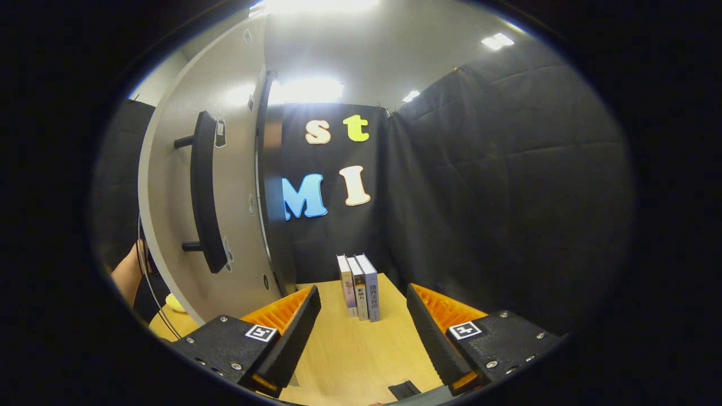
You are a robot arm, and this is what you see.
**Question:** Along the viewing direction, how far away is the spot at pixel (247,169)?
(a) 15.9 centimetres (b) 66.9 centimetres (c) 32.6 centimetres (d) 7.8 centimetres
**Answer:** c

**Question:** the spot at pixel (263,211) or the spot at pixel (449,100) nearer to camera
(a) the spot at pixel (449,100) (b) the spot at pixel (263,211)
**Answer:** b

**Question:** Please report how much more distance separates the camera from the spot at pixel (373,106) than from the spot at pixel (431,177).
(a) 25.6 centimetres (b) 39.4 centimetres
**Answer:** b

**Question:** what depth is the spot at pixel (428,152) at
(a) 44.3 centimetres (b) 10.3 centimetres (c) 21.4 centimetres (d) 91.6 centimetres
**Answer:** d

**Question:** Depth of the spot at pixel (419,101) from the viewer?
(a) 38.1 centimetres (b) 24.4 centimetres (c) 93.0 centimetres (d) 59.5 centimetres
**Answer:** c

**Question:** Checking: how far is the spot at pixel (373,106) from the spot at pixel (419,101)?
(a) 24.5 centimetres (b) 35.4 centimetres (c) 73.9 centimetres (d) 51.1 centimetres
**Answer:** d

